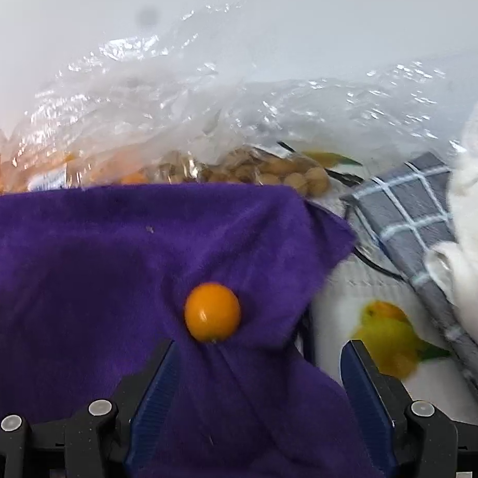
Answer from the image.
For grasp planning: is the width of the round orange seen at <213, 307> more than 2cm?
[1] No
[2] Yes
[2] Yes
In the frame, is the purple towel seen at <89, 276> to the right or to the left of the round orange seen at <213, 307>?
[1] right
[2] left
[2] left
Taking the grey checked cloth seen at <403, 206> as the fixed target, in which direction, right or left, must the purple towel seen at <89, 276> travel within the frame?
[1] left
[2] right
[2] right
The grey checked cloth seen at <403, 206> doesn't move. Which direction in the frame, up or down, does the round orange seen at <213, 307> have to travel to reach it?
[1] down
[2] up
[2] up
